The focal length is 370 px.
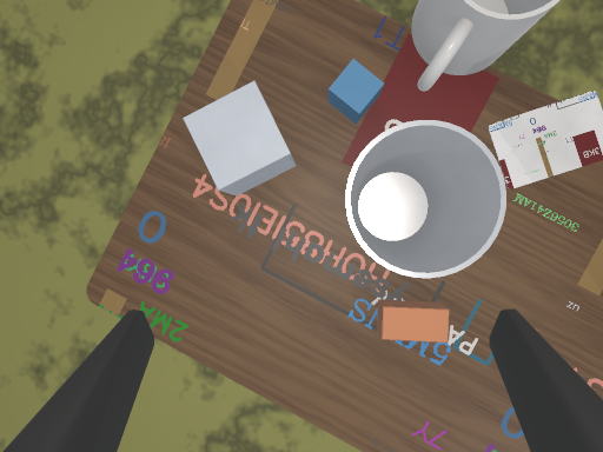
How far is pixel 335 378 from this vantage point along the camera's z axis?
301 millimetres

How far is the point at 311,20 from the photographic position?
299 mm

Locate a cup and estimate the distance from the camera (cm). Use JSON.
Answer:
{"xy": [425, 199], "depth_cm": 29.2}

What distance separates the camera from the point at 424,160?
253mm

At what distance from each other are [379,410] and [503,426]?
0.321 ft

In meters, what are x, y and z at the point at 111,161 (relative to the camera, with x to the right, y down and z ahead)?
(-0.160, -0.054, 0.311)

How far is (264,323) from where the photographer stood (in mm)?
304

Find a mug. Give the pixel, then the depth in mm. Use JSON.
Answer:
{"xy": [479, 28], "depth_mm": 227}

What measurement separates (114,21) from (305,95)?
17.3 cm

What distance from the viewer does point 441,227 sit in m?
0.259

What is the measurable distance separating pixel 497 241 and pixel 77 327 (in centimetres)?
35.5

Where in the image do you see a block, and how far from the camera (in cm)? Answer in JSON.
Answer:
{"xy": [239, 140], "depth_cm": 24.8}

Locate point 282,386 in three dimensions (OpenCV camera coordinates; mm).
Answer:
(-16, 132, 303)

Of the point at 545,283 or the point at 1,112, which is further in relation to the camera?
the point at 1,112

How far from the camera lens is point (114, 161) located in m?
0.311

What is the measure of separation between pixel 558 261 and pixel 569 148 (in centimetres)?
8.9

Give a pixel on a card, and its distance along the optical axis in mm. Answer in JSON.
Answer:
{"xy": [549, 139], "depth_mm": 289}

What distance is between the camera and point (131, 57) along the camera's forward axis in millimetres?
309

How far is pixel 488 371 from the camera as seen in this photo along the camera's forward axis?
29.4cm
